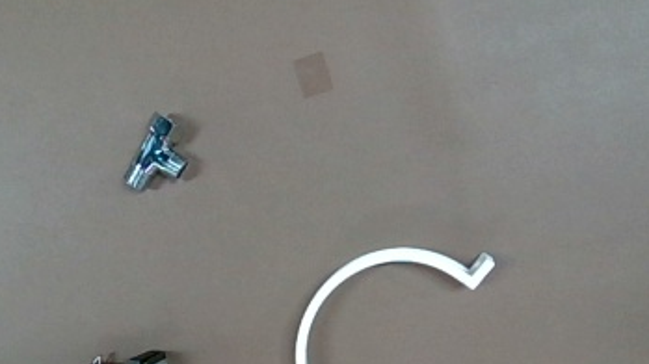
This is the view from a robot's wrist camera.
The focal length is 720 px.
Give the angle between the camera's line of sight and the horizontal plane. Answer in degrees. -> 88
